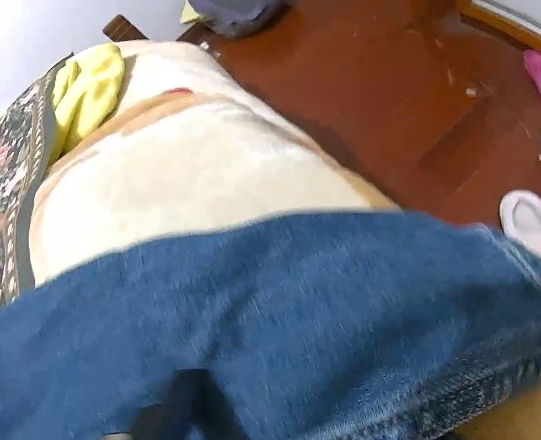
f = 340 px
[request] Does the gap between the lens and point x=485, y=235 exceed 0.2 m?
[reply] no
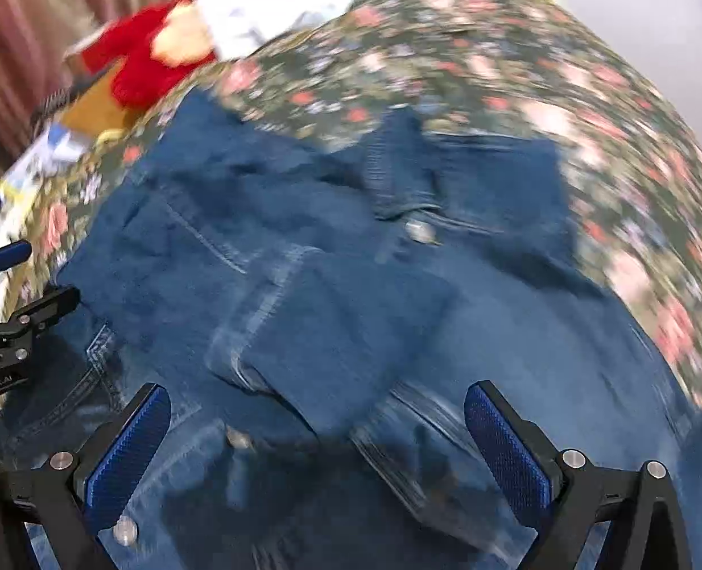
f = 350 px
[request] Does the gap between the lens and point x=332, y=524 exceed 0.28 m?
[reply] no
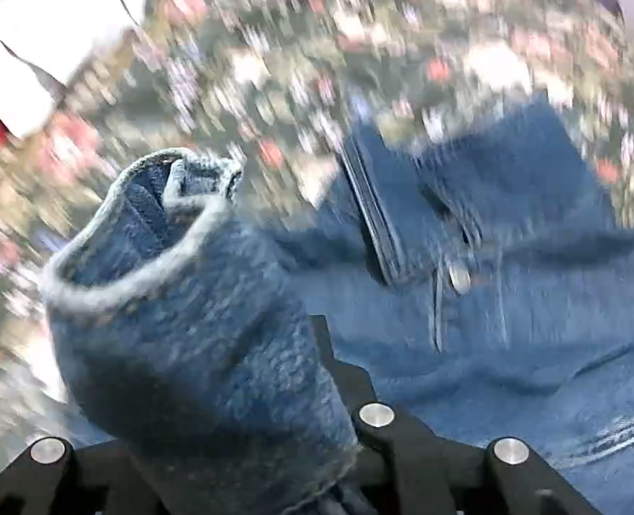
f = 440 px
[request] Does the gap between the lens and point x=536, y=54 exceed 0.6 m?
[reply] no
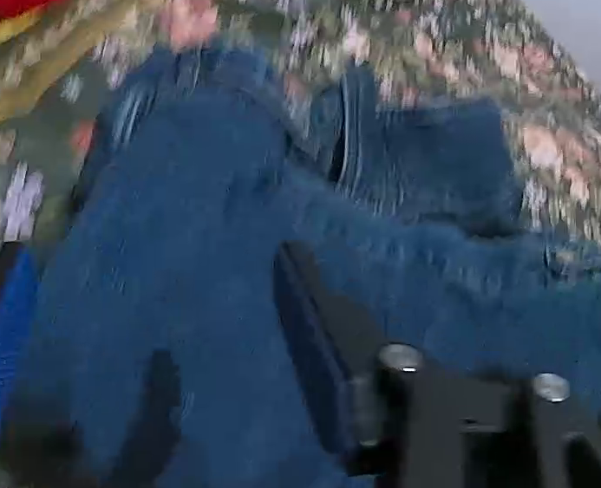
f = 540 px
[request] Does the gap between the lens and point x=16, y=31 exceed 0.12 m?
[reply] yes
